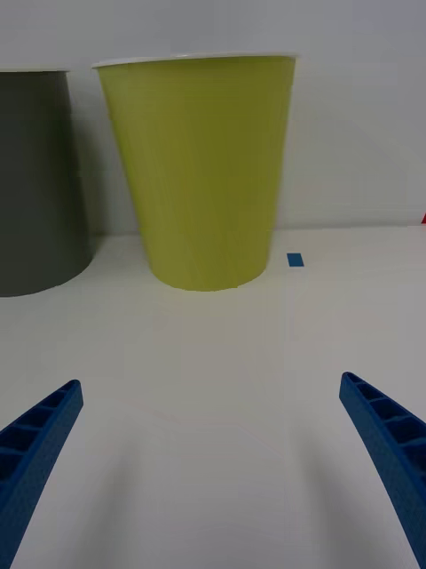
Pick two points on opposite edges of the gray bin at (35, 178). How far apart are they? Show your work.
Actual size ≈ 23.2 cm
Edge pixels: (47, 71), (47, 288)
Apparent size = 288 - 71 = 217 px
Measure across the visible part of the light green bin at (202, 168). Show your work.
Actual size ≈ 22.8 cm
Edge pixels: (194, 56), (199, 290)
Apparent size = √((199 - 194)² + (290 - 56)²) = 234 px
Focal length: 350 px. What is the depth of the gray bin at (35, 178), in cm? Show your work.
Distance from the camera = focal length · actual size / apparent size = 350 · 23.2 / 217 = 37.4 cm
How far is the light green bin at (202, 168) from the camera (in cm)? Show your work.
Distance from the camera = focal length · actual size / apparent size = 350 · 22.8 / 234 = 34.1 cm
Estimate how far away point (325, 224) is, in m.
0.55
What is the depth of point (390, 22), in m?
0.41
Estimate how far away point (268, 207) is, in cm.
38.5
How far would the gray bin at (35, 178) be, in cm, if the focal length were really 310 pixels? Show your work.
Distance from the camera = focal length · actual size / apparent size = 310 · 23.2 / 217 = 33.1 cm
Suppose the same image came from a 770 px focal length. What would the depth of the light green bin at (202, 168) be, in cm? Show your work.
Distance from the camera = focal length · actual size / apparent size = 770 · 22.8 / 234 = 75.0 cm
